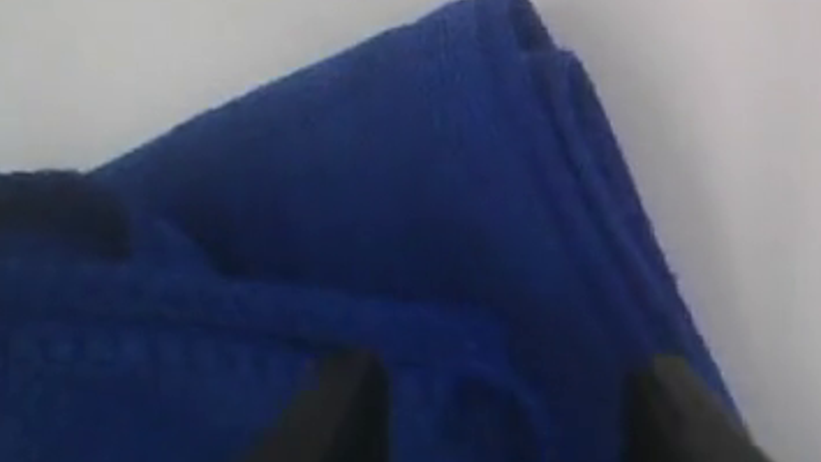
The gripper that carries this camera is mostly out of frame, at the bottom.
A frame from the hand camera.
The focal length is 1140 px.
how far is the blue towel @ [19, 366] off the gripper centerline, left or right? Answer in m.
0.061 meters left
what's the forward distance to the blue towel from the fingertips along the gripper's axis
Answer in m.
About 0.026 meters
